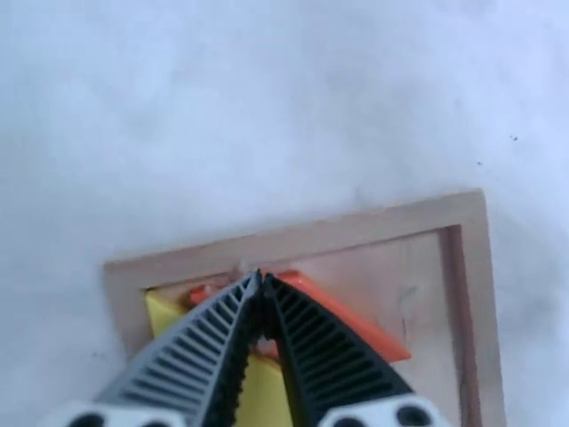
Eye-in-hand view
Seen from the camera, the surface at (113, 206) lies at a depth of 119 mm.
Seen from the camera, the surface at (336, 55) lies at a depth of 121 mm.
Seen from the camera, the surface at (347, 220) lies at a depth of 124 mm.
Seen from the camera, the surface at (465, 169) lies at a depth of 132 mm.
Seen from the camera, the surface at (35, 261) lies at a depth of 119 mm.
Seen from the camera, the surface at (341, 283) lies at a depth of 132 mm.
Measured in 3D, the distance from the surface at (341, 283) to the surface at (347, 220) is 22 mm.
